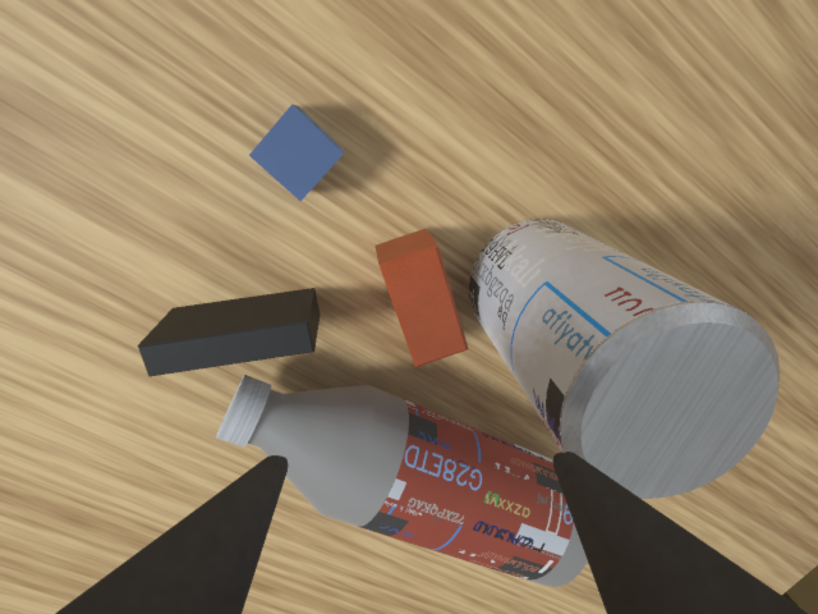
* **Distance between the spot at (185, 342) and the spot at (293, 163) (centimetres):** 8.4
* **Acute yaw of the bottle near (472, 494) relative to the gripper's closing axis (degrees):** 30
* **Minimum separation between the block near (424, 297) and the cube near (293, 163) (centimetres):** 4.0
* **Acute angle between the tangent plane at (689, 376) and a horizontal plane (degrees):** 0
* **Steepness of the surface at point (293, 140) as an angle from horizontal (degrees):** 0
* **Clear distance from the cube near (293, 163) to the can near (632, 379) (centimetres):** 8.0
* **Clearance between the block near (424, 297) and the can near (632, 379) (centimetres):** 1.0
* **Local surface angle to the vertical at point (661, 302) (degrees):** 2
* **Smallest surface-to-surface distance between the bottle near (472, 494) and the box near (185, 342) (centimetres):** 1.3
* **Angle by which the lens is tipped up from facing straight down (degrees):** 22
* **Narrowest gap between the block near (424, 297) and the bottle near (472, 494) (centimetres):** 2.2
